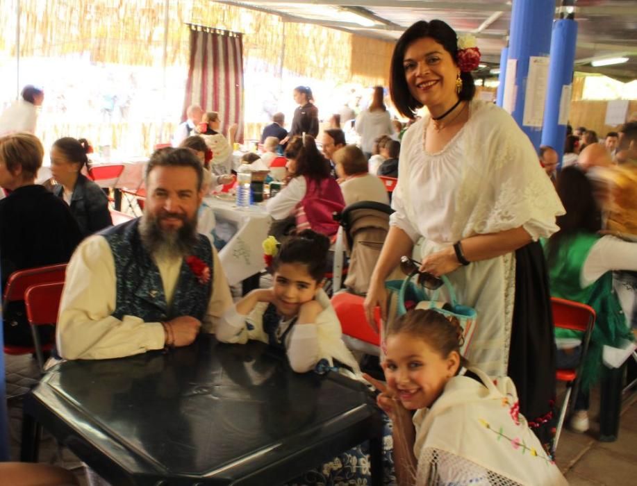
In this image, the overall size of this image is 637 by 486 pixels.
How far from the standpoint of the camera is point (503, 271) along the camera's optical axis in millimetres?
2088

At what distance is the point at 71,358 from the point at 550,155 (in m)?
5.07

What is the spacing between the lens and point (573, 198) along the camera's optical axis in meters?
3.13

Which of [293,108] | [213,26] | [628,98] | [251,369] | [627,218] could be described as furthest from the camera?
[628,98]

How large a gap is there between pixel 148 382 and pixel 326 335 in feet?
1.88

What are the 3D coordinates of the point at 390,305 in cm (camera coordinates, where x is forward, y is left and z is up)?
(226, -24, -21)

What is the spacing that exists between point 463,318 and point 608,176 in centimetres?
197

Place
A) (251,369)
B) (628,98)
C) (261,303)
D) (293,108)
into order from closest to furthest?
(251,369), (261,303), (293,108), (628,98)

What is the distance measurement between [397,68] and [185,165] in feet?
2.49

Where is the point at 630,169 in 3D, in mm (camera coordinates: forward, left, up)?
(3545, -1641, 386)

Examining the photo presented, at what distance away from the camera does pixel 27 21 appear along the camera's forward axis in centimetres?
811

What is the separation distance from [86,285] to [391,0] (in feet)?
26.3

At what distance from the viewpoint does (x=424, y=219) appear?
2.19 metres

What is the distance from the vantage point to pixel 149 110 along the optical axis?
10.0 metres

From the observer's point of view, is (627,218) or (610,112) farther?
(610,112)

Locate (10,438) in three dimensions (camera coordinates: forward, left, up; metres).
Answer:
(2.93, 1.34, -0.85)

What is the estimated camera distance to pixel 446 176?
2.07m

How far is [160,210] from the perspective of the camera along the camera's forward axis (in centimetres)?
211

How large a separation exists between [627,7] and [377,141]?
146 inches

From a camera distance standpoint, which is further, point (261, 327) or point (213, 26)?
point (213, 26)

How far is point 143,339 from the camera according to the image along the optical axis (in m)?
1.94

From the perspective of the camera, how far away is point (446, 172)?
2072 millimetres
